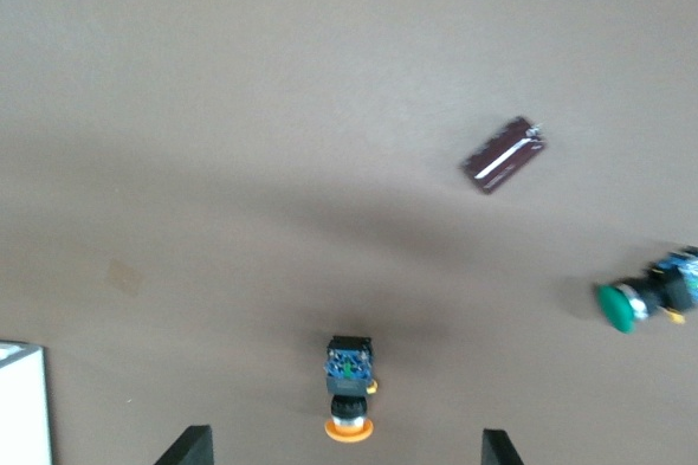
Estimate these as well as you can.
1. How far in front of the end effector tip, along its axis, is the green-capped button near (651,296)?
6.3 inches.
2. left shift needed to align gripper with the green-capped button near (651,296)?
No.
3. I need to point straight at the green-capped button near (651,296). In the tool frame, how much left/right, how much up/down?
8.0 inches to the right, 0.9 inches up.
